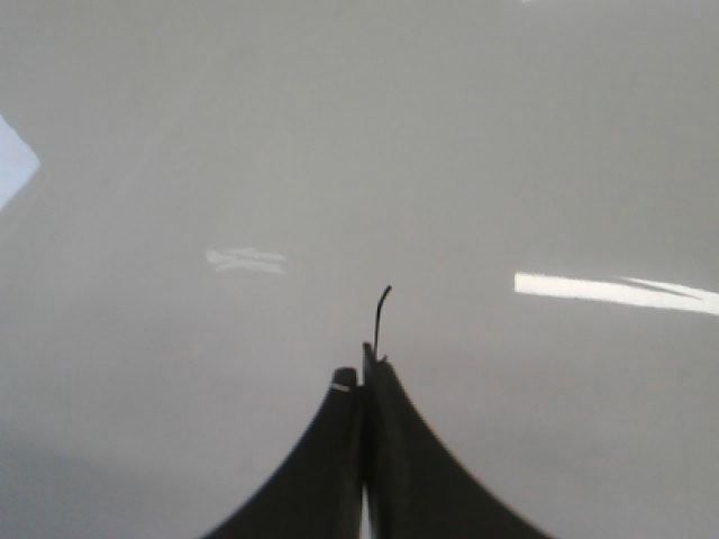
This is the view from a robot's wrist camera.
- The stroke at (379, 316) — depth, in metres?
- 0.422m.
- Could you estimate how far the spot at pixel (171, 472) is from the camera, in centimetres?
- 46.8cm.
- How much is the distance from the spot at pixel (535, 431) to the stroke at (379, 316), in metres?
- 0.135m.
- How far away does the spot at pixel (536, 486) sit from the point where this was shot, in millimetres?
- 375mm.
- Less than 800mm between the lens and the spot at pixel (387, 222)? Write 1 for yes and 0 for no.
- 1
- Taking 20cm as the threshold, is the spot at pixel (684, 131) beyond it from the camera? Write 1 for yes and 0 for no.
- 1
